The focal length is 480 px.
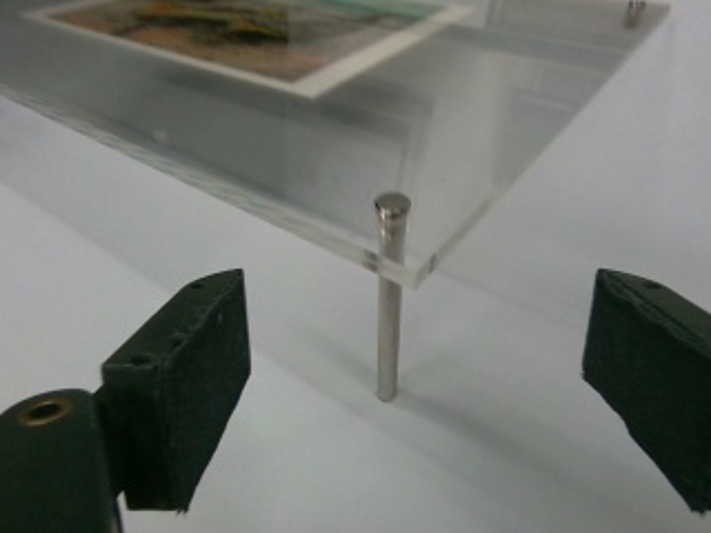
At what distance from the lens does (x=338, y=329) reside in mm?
166

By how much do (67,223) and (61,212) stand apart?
1.0 cm

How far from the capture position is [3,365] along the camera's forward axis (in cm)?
18.1

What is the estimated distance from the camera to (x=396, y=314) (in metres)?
0.126

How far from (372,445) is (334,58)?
0.147 metres

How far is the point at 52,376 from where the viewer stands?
0.572 ft

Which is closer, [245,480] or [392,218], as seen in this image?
[392,218]

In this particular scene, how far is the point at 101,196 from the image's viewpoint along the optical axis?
0.230m

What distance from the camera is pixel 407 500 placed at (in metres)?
0.130

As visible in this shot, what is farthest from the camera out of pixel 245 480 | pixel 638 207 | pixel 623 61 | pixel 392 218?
pixel 623 61

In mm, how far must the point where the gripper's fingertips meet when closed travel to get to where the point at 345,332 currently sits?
57

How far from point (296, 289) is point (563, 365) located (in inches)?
3.71

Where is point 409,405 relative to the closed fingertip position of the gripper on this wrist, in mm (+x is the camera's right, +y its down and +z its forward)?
(3, 34, 34)

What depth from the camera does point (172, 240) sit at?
0.672 ft

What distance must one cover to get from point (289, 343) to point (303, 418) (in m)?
0.027

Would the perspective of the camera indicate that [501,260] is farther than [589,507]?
Yes

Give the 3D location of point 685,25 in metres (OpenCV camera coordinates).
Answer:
(0.168, -0.122, 0.236)

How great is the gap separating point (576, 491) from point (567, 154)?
0.132 meters

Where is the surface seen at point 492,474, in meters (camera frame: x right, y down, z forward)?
(0.038, 0.057, 0.131)

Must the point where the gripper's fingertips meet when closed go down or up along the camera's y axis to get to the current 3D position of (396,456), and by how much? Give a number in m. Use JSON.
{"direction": "down", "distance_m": 0.046}

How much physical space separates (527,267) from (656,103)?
109mm

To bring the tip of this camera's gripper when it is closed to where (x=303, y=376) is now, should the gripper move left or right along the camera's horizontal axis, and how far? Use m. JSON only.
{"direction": "left", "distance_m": 0.031}

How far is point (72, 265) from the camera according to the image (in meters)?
0.206

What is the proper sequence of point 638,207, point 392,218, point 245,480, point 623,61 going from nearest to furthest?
point 392,218
point 245,480
point 638,207
point 623,61

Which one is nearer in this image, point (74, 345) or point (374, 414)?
point (374, 414)

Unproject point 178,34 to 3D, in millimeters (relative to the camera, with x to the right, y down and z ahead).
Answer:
(-77, -102, 214)

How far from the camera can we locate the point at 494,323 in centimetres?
15.8
